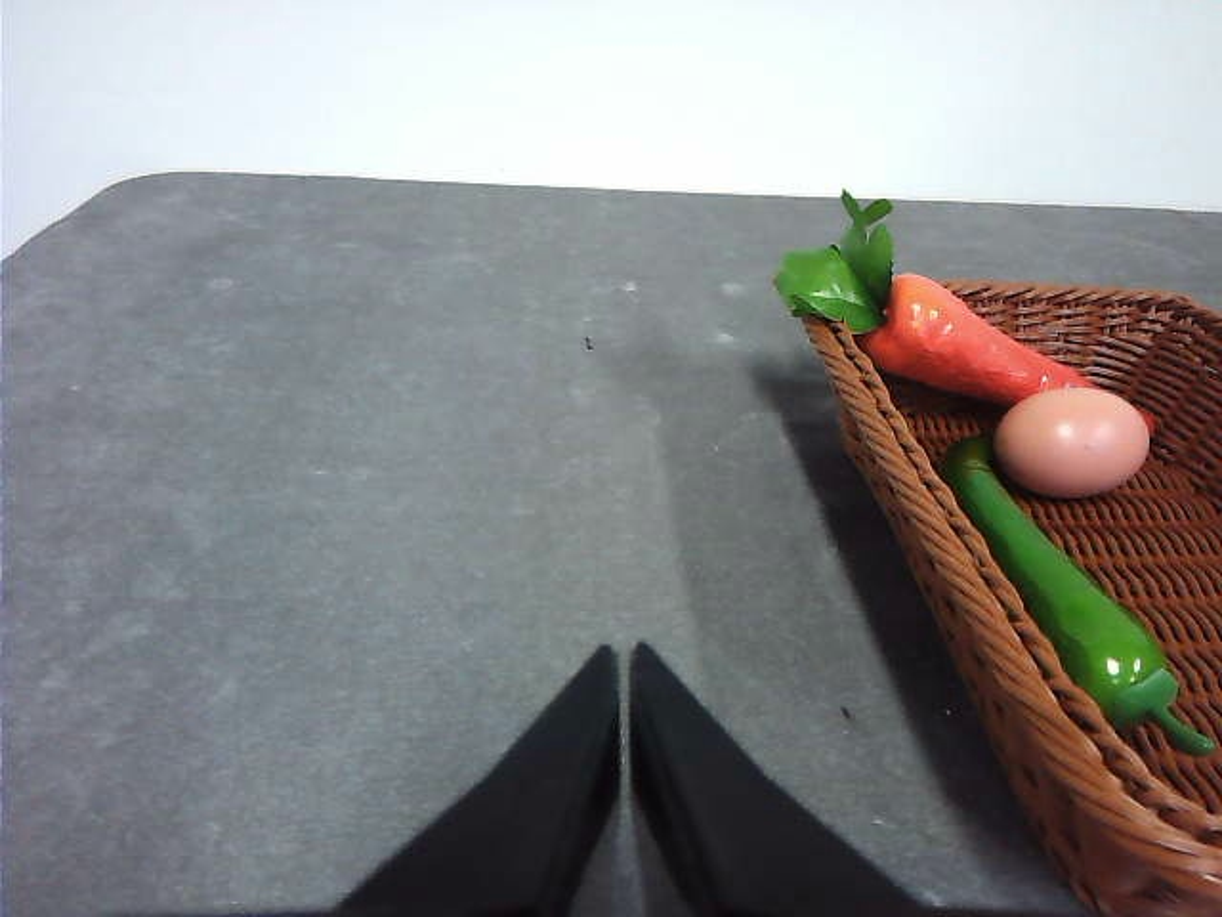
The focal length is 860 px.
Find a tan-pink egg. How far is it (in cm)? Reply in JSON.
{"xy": [1074, 440], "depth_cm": 33.3}
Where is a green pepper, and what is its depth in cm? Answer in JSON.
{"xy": [1062, 602], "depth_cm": 25.8}
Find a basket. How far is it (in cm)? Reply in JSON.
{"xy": [993, 575], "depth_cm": 23.1}
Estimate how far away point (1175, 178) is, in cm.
76.1
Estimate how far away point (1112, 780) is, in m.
0.181
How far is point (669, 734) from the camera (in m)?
0.093
